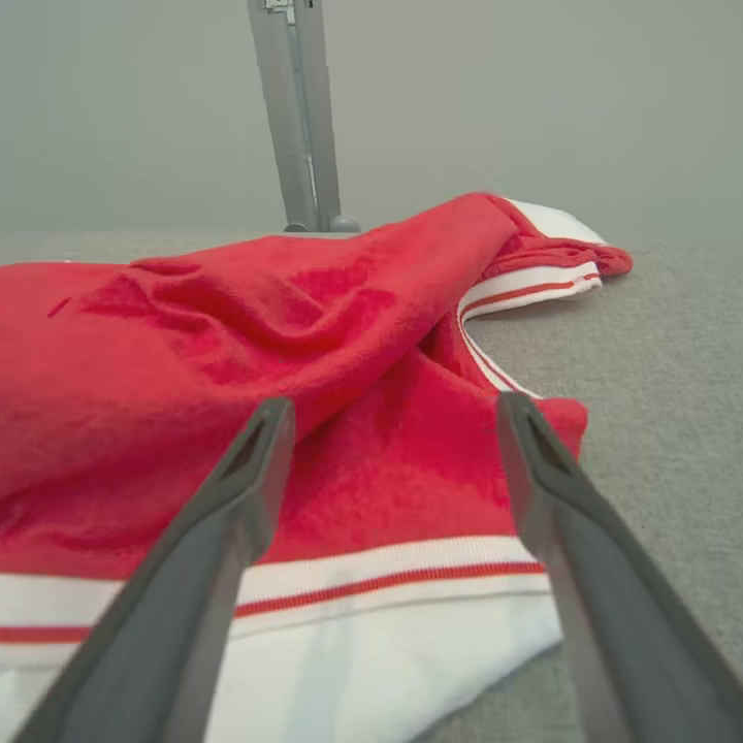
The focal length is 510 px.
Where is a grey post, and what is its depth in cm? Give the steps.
Position in the image: (300, 115)
Edges: (268, 121), (331, 111)
Size in pixels = √((331 − 268)² + (121 − 111)²) = 64 px
Real size ≈ 7.4 cm
Depth = focal length × real size ÷ size in pixels = 510 × 7.4 ÷ 64 = 59.0 cm
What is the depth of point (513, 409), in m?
0.098
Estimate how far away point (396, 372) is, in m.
0.186
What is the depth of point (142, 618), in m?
0.062
